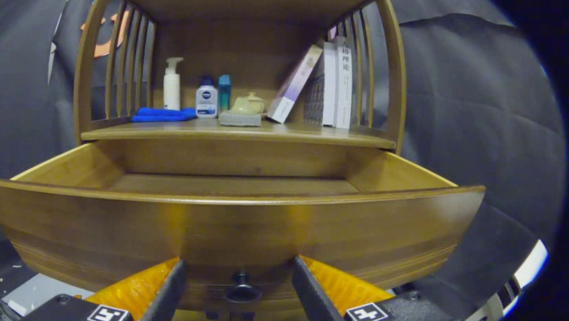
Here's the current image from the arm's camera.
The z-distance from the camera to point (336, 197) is 14 cm.
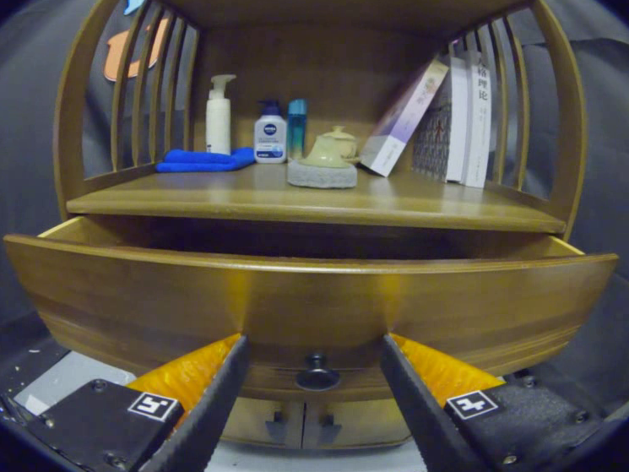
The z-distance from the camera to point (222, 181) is 31 cm.
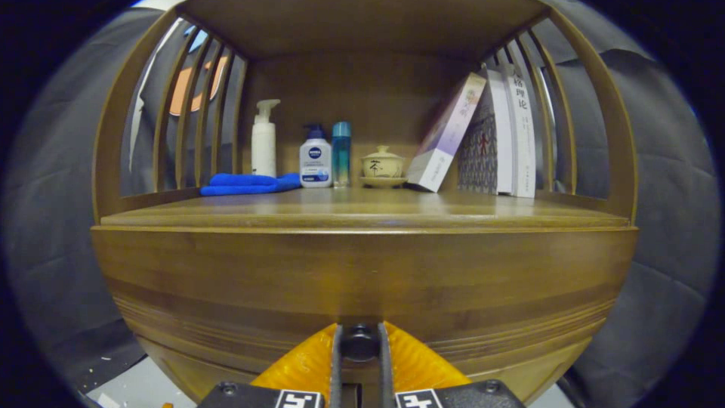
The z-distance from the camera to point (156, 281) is 12 cm.
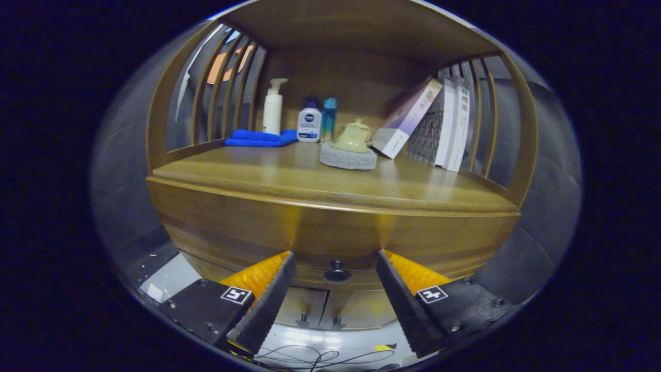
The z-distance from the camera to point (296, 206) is 12 cm.
